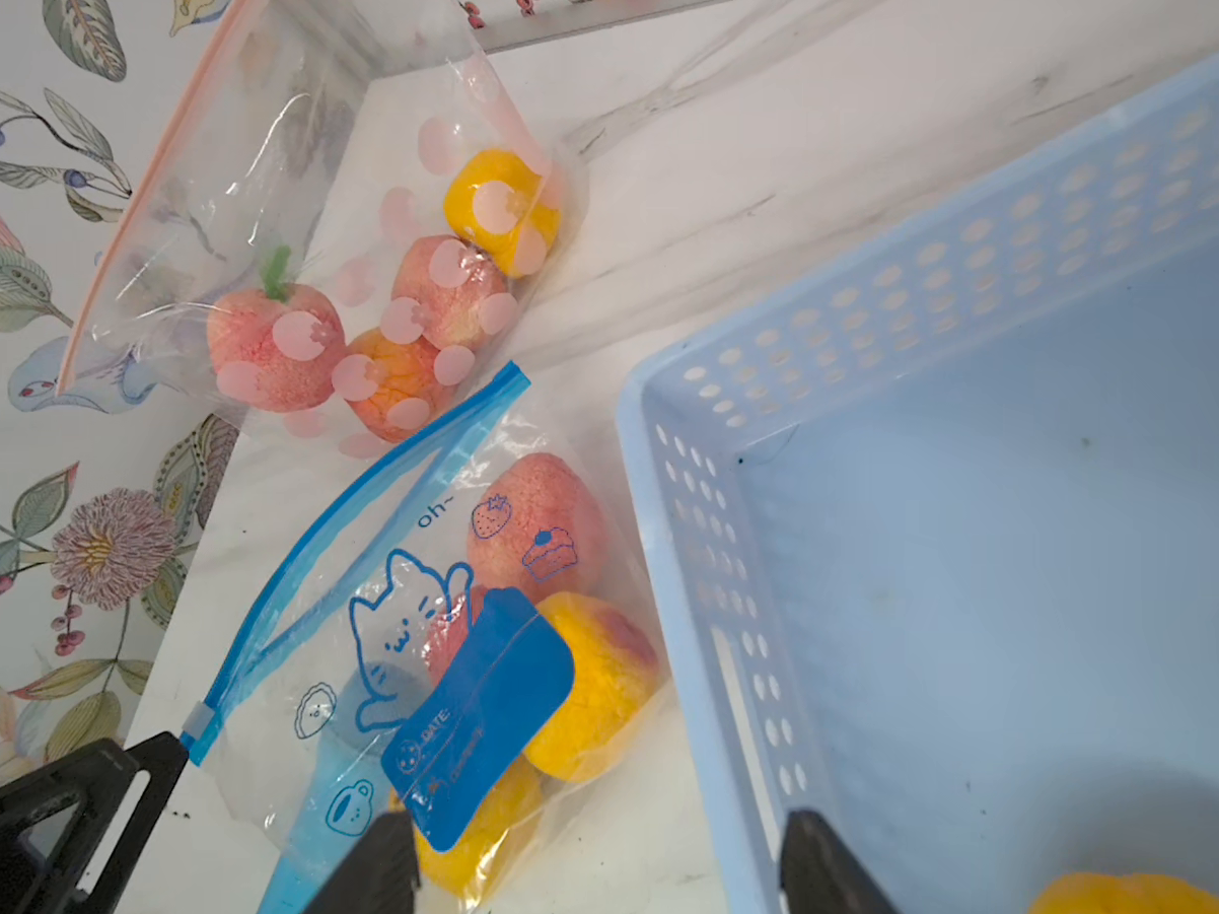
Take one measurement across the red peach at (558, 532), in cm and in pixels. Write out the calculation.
Real size: about 6.0 cm
Edge pixels: (476, 506), (606, 547)
Size in the image = sqrt((606 - 476)^2 + (547 - 506)^2) = 136 px
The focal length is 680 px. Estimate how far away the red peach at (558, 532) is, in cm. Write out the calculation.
Depth = focal length * real size / size in the image = 680 * 6.0 / 136 = 30.0 cm
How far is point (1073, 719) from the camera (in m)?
0.23
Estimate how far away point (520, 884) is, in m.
0.32
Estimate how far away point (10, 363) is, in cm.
48.0
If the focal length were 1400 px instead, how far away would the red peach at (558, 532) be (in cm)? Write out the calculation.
Depth = focal length * real size / size in the image = 1400 * 6.0 / 136 = 61.8 cm
